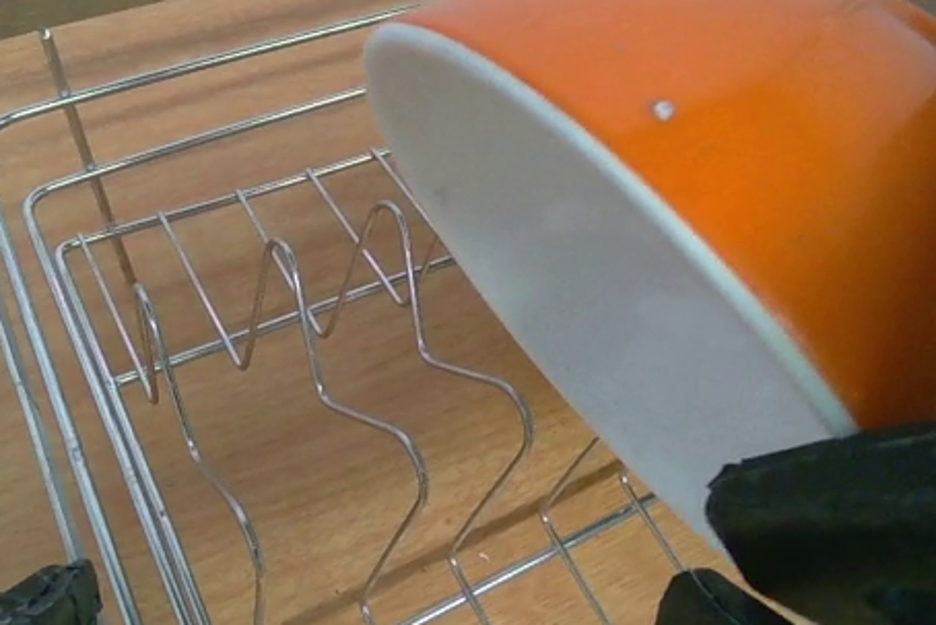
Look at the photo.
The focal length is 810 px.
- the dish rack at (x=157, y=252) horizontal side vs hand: Left
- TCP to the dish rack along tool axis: 234 millimeters
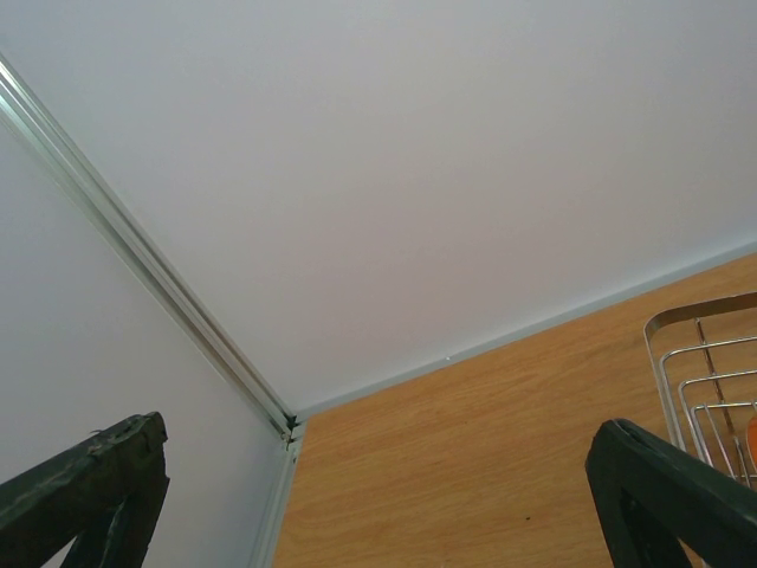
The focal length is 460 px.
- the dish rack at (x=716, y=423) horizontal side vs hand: Right
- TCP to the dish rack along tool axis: 216 millimeters
